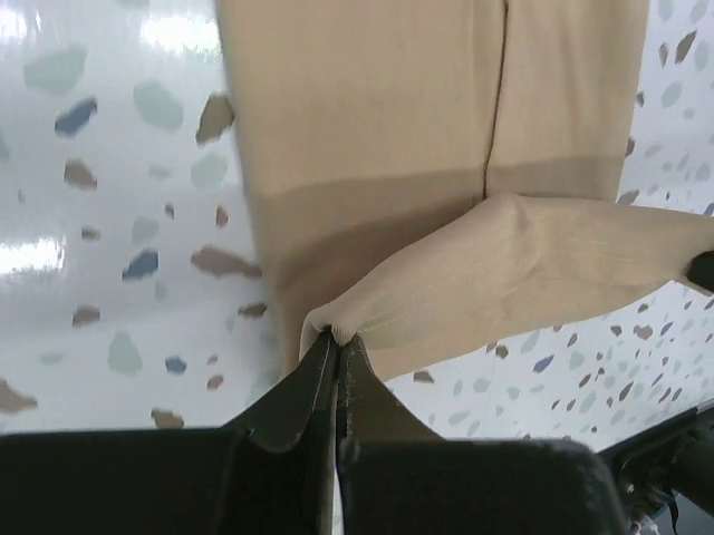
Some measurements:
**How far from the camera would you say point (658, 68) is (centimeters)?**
26.3 cm

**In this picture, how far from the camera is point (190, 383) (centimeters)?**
20.0 cm

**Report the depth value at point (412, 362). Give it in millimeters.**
226 mm

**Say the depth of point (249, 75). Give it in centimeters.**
16.7 cm

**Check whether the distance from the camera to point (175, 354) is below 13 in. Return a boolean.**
True

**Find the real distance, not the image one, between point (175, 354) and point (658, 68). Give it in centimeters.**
31.8 cm

